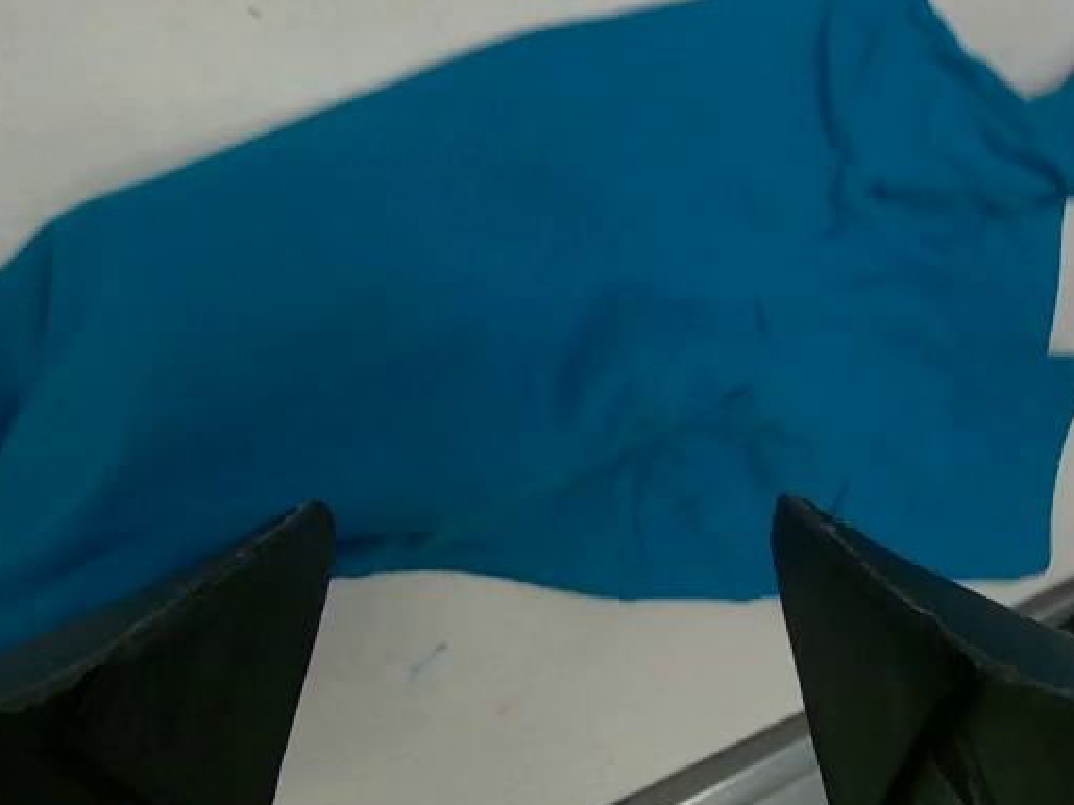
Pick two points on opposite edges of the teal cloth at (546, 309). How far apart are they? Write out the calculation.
Physical size ≈ 19.4 cm
Edges: (523, 36), (571, 589)
Size in pixels = √((571 - 523)² + (589 - 36)²) = 555 px
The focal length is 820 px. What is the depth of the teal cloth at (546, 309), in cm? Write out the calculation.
Depth = focal length · physical size / size in pixels = 820 · 19.4 / 555 = 28.7 cm
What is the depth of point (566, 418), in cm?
28.6
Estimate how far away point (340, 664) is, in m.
0.259
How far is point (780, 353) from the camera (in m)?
0.339
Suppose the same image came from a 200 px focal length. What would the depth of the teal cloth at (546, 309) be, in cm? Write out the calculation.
Depth = focal length · physical size / size in pixels = 200 · 19.4 / 555 = 7.0 cm
